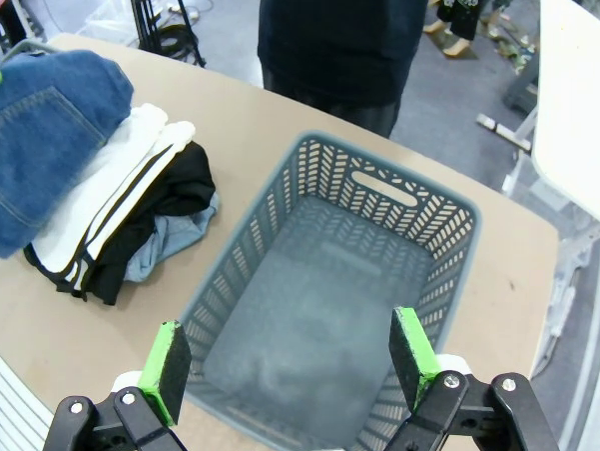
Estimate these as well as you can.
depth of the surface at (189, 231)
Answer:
45.4 centimetres
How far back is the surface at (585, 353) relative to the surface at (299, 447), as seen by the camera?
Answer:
94.4 centimetres
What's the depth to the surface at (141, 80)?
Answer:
60.6 centimetres
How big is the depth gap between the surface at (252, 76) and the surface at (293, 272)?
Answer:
137.9 centimetres
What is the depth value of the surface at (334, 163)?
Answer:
42.2 centimetres
